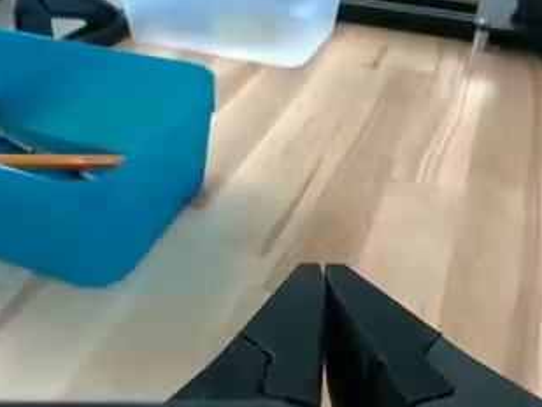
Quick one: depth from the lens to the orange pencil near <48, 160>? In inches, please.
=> 13.2
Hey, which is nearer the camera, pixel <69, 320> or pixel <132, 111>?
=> pixel <69, 320>
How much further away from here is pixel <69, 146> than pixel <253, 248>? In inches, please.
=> 2.9
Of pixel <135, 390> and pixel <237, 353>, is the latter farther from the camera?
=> no
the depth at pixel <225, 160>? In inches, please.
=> 14.4
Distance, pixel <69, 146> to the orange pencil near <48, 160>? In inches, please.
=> 1.6
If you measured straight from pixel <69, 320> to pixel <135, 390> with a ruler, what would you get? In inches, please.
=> 2.0
